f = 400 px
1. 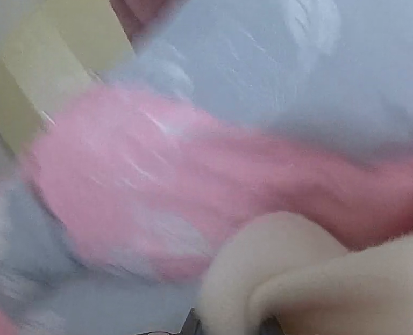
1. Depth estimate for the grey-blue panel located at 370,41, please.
20.2cm.
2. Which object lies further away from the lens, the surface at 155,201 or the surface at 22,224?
The surface at 22,224.
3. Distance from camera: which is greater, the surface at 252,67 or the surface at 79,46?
The surface at 79,46.
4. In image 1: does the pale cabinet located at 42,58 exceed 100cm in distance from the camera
Yes.
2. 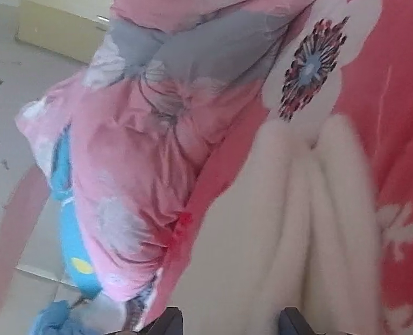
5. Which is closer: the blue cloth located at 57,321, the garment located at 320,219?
The garment.
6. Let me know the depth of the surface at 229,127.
61.4cm.
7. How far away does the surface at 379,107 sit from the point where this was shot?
24.1cm.
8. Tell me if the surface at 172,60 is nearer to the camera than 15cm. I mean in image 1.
No.
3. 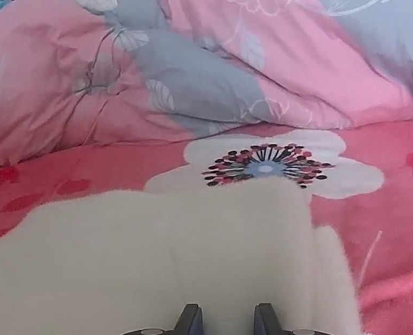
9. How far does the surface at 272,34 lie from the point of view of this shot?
45.5cm.
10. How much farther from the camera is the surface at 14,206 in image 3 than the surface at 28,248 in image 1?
9.0cm.
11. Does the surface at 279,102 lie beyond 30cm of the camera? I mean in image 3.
Yes.
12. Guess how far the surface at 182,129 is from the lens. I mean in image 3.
52.3cm.
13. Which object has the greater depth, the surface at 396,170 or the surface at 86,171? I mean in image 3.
The surface at 86,171.
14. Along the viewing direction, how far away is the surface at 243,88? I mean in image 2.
54.9cm.
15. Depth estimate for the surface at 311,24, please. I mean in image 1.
20.6cm.
